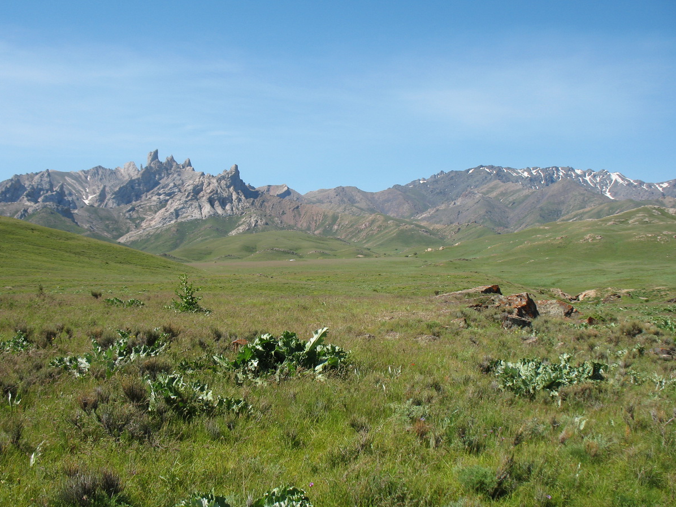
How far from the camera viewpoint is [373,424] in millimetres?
5441

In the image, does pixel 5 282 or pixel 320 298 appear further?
pixel 5 282

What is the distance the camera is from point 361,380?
7.26 m

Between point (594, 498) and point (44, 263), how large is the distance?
94554mm

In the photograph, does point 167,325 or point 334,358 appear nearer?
point 334,358

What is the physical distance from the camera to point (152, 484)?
3.70 m

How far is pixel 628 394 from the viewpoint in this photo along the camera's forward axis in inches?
294

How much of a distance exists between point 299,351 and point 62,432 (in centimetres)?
444

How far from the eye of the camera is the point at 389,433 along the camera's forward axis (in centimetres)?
503

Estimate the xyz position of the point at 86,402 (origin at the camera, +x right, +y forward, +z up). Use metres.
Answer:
(-3.55, 5.11, -2.12)

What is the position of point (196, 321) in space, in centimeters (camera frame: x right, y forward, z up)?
(-556, 1437, -272)

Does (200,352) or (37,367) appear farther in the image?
(200,352)

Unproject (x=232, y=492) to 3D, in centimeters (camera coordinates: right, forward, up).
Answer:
(-107, 370, -243)

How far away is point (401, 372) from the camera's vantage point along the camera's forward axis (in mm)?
7947

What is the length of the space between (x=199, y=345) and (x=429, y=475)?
7.26 m

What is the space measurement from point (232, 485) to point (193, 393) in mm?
2157

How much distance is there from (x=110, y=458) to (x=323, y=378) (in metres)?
3.73

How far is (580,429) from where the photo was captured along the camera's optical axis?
5.56m

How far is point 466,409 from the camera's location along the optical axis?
603 cm

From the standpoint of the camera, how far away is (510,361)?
9.99 metres

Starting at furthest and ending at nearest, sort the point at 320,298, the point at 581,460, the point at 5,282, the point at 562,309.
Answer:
1. the point at 5,282
2. the point at 320,298
3. the point at 562,309
4. the point at 581,460

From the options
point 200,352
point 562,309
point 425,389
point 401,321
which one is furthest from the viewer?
point 562,309

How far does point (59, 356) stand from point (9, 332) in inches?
195
